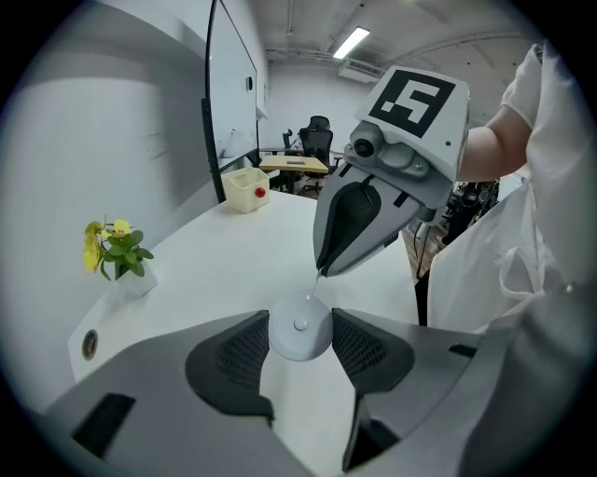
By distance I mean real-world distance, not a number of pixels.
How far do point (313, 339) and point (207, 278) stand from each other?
0.755 ft

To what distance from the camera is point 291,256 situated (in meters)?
0.292

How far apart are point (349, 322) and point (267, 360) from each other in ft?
0.470

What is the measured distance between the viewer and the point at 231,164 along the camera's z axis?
2.327 feet

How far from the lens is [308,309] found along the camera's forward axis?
11.2cm

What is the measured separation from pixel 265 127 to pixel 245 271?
468.3 cm

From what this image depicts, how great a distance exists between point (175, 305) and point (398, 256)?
480 millimetres

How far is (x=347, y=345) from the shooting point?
3.17 inches

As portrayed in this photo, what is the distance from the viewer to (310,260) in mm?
287

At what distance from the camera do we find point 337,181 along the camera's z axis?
0.127m

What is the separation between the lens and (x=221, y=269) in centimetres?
25.3

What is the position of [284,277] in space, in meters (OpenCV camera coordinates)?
(-0.024, 0.070, 0.252)

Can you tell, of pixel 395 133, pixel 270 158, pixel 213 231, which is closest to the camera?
pixel 395 133

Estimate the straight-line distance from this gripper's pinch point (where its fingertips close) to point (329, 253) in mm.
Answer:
49

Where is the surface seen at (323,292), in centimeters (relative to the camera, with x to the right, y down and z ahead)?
(4.3, 9.1, 23.2)

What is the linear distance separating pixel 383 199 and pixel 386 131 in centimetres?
5.2

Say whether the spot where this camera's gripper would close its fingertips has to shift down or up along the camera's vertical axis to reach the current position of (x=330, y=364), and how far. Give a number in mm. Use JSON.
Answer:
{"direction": "down", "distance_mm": 114}

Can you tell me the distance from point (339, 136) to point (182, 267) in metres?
4.839

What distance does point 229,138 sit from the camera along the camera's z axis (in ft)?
1.793

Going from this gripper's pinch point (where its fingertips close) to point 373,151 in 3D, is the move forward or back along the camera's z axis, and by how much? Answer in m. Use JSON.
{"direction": "back", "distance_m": 0.019}

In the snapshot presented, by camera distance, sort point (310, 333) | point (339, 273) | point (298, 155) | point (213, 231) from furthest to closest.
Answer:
point (298, 155) > point (213, 231) > point (339, 273) > point (310, 333)

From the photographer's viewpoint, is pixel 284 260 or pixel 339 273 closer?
pixel 339 273

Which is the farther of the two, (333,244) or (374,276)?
(374,276)

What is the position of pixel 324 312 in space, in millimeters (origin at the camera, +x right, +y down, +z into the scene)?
(22, 62, 110)

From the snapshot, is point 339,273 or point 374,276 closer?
point 339,273

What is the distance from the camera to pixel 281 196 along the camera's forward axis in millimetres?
521

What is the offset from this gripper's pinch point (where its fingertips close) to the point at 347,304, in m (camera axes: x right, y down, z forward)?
(0.074, 0.055, 0.104)
